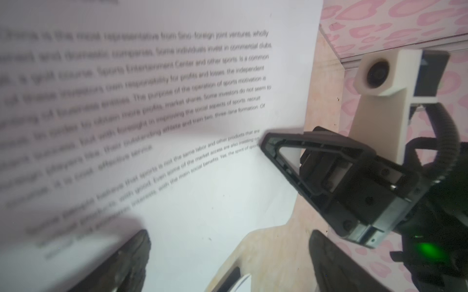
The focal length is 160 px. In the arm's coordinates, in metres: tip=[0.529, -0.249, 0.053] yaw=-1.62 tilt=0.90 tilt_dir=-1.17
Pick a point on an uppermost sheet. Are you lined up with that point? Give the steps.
Uppermost sheet: at (145, 90)
Where the gripper would land if it went straight down: (187, 216)
Error right in the picture ≈ -0.026 m
Error up in the picture ≈ 0.079 m
Picture right, in the arm's axes = (cos(yaw), sin(yaw)) = (cos(-1.62), sin(-1.62)) = (-0.049, -0.999)
Picture up, in the arm's axes = (-sin(yaw), cos(yaw)) = (0.999, -0.049)
Move = error right · picture right + error up · picture up = -0.026 · (-0.049, -0.999) + 0.079 · (0.999, -0.049) = (0.080, 0.022) m
Target = tip + move = (0.529, -0.249) + (0.080, 0.022) = (0.609, -0.227) m
Distance to move = √(0.080² + 0.022²) = 0.083 m
Lined up (within 0.02 m)? 0.083 ≥ 0.02, so no
